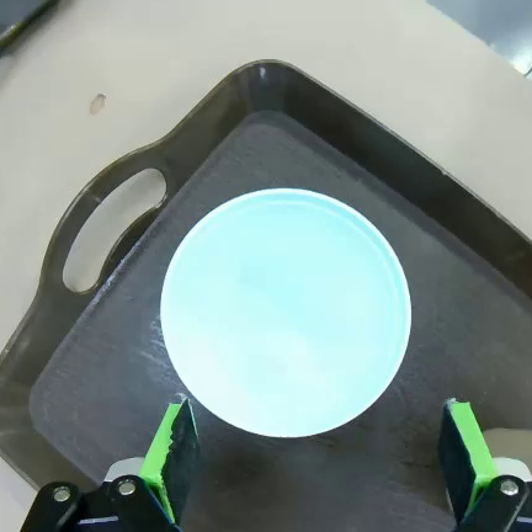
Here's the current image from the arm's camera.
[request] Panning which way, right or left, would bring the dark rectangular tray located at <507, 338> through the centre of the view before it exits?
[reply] right
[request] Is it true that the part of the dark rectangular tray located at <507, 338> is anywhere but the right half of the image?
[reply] no
